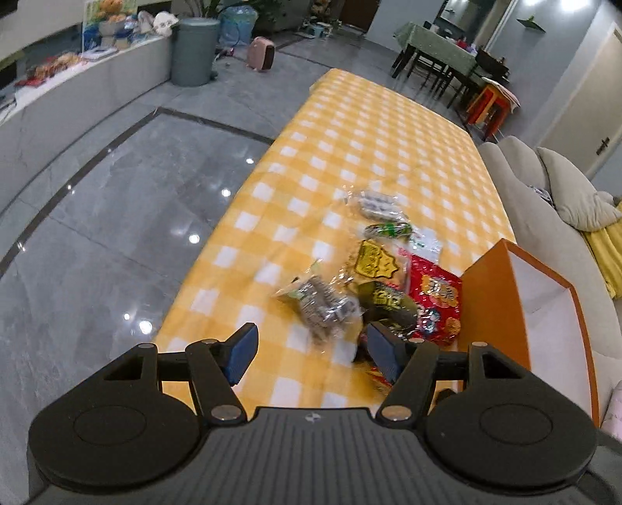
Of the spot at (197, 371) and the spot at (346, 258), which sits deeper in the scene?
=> The spot at (346, 258) lies farther out.
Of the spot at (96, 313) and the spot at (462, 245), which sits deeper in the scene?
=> The spot at (96, 313) lies farther out.
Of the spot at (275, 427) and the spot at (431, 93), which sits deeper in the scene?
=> The spot at (431, 93) lies farther out.
